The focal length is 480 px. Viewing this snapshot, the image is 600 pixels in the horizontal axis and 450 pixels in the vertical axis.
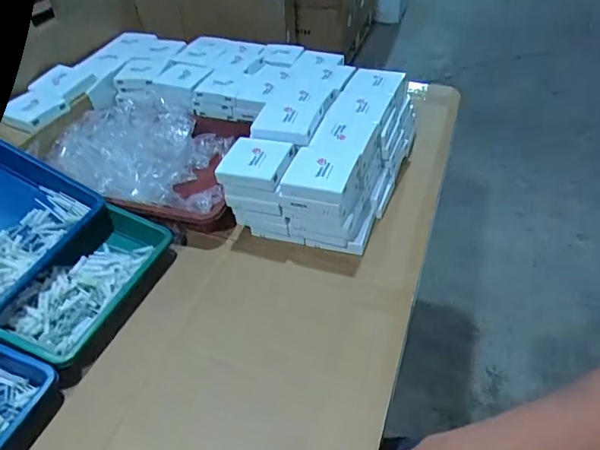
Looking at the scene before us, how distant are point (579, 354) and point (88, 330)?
1.38 m

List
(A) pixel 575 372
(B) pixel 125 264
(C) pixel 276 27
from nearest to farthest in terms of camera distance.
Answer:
(B) pixel 125 264, (C) pixel 276 27, (A) pixel 575 372

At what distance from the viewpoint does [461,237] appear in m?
1.62

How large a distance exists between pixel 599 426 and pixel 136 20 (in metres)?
1.18

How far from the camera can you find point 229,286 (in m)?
0.68

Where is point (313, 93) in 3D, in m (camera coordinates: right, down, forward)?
(0.022, -0.215, 0.792)

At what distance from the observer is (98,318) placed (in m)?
0.62

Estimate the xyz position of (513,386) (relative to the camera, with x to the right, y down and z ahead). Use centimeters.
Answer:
(59.4, 45.0, 135.1)

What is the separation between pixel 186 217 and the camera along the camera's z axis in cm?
72.4

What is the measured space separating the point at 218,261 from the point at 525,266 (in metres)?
1.30

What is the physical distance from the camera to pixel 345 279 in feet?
2.19

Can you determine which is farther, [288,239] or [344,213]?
[288,239]

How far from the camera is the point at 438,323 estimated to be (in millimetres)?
1445

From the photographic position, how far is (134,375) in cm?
57.9

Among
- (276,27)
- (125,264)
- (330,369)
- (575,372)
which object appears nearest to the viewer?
(330,369)

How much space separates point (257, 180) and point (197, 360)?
0.24m

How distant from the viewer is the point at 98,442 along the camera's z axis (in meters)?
0.55

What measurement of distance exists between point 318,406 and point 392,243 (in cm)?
26.2

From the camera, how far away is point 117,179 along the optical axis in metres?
0.75

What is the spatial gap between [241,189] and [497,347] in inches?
43.42

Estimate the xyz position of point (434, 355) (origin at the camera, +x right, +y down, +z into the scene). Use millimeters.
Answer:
(380, 367, 1366)

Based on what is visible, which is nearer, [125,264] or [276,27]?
[125,264]

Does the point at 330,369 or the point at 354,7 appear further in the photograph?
the point at 354,7
